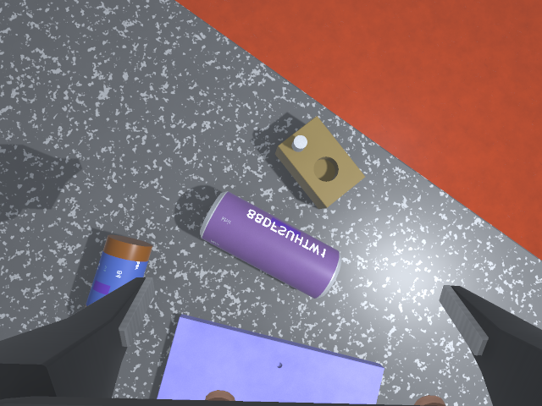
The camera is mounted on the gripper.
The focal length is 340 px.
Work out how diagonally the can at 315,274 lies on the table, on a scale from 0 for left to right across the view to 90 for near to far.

28°

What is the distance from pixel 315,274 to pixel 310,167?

102 mm

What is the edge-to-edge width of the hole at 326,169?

25 mm

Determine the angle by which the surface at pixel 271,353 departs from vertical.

90°

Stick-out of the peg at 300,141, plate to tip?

15 mm

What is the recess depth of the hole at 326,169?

14 mm

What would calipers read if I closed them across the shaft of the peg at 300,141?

13 mm

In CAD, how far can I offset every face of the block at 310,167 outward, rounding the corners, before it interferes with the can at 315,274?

31 mm

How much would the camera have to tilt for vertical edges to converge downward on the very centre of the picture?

5°

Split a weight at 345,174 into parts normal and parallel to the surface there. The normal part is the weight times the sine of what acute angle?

90°

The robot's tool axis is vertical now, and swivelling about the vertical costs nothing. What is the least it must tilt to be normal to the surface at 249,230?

6°

